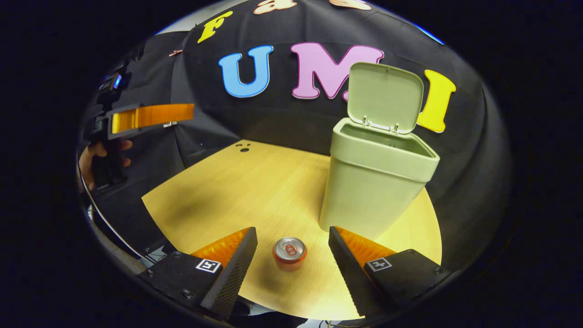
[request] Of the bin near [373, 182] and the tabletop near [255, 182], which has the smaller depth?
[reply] the bin
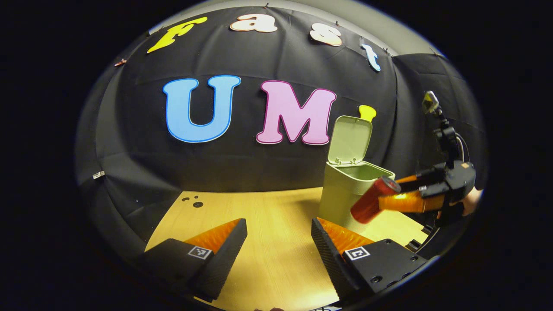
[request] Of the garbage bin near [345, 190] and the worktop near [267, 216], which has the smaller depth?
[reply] the garbage bin
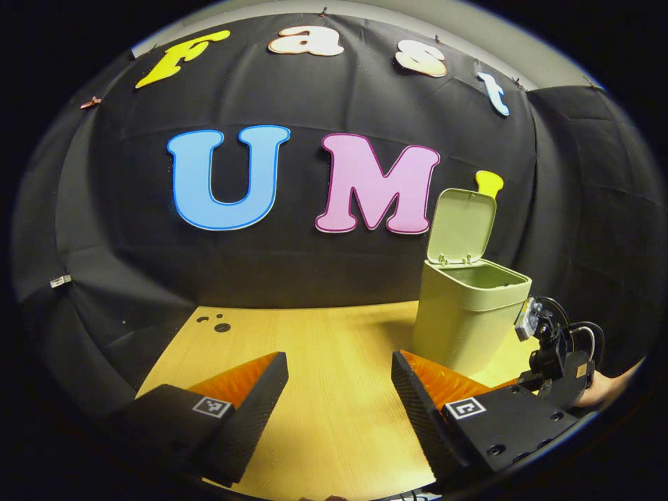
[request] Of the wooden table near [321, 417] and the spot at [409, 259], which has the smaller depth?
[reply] the wooden table near [321, 417]
